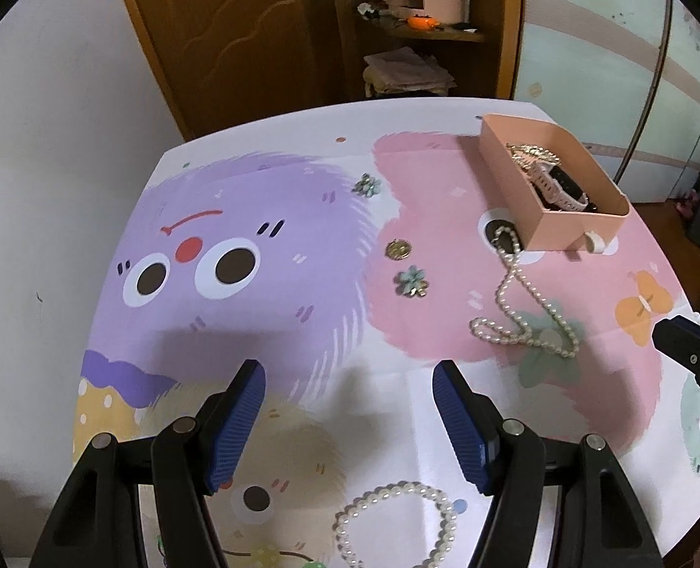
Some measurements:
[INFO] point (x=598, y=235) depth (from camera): 20.6 cm
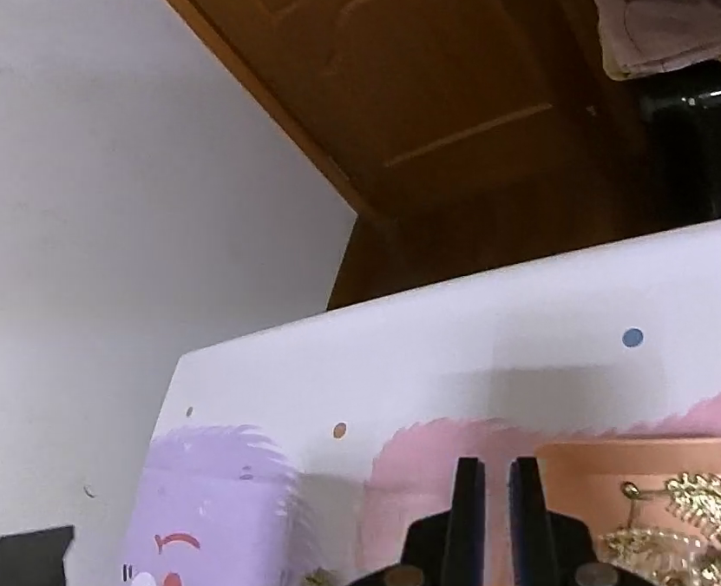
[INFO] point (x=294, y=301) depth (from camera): 146.1 cm
